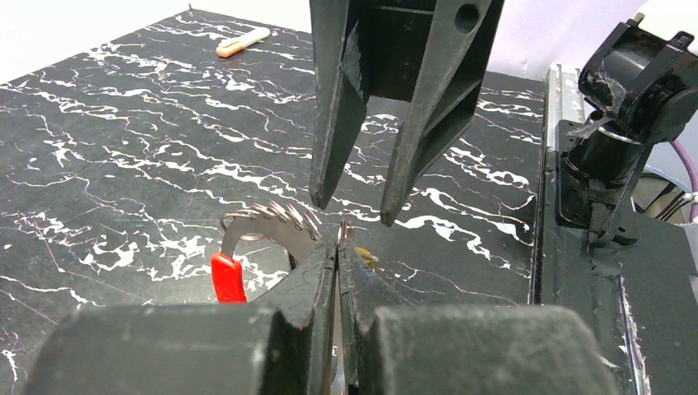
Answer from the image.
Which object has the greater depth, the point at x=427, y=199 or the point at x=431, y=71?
The point at x=427, y=199 is further away.
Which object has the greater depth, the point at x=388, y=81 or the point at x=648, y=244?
The point at x=648, y=244 is further away.
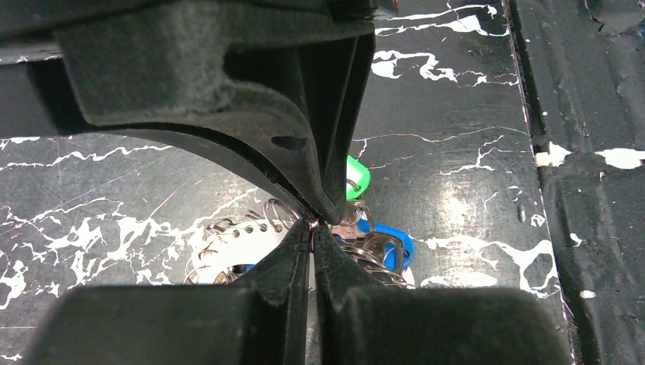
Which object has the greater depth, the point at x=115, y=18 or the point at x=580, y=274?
The point at x=580, y=274 is further away.
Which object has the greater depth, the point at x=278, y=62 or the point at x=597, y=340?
The point at x=597, y=340 is further away.
